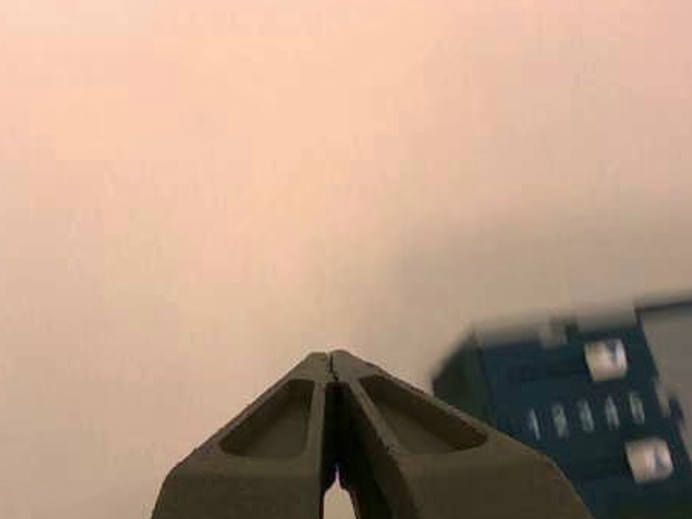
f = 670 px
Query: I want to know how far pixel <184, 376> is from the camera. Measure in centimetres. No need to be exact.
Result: 45 cm
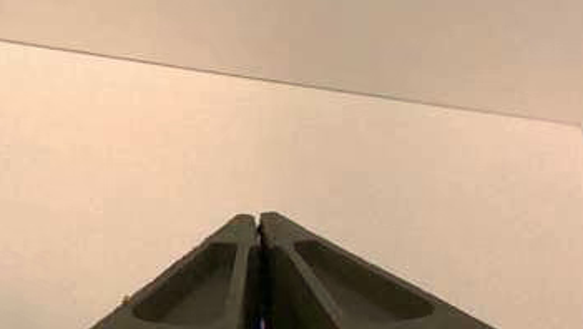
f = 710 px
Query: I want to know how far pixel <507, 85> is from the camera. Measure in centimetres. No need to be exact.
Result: 70 cm
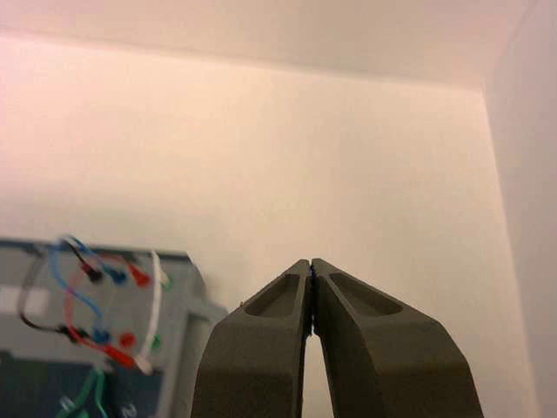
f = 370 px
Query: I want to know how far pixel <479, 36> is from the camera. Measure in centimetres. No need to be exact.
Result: 54 cm
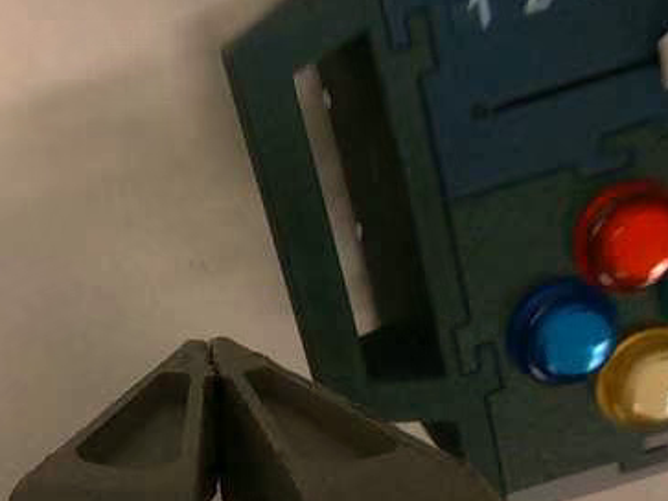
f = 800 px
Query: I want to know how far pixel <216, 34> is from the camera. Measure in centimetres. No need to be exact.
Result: 30 cm
